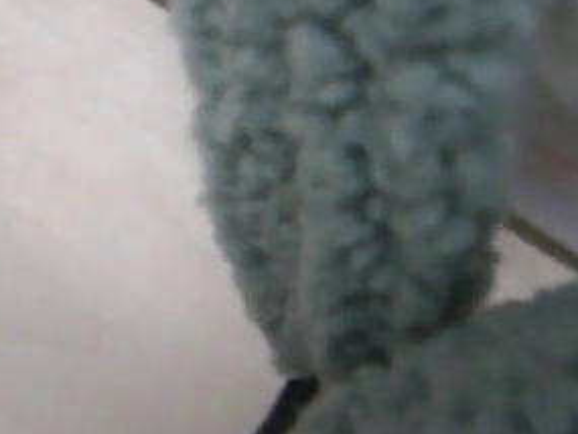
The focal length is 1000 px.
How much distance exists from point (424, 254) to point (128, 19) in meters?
0.07

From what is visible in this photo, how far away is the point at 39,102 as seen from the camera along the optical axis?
0.14 metres

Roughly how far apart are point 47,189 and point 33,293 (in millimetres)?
14

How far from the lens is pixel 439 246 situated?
81mm

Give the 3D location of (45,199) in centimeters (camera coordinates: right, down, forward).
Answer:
(-3.2, -0.2, 13.5)

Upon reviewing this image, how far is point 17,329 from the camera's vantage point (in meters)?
0.13

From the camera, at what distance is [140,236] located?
0.13m

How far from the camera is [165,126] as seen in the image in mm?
135

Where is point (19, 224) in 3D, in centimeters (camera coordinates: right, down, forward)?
(-3.6, 0.1, 13.5)

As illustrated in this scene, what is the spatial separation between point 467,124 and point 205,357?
0.07m

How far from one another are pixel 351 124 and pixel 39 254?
6.5 cm

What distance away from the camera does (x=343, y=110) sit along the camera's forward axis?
8.3cm

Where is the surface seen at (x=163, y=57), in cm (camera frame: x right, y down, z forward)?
(-1.7, -2.2, 13.6)

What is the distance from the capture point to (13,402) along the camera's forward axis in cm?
13.3

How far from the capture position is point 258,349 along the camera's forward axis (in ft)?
0.43

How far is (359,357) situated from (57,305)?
0.06 m

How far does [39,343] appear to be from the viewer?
13.3 cm

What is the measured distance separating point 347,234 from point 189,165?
0.05m
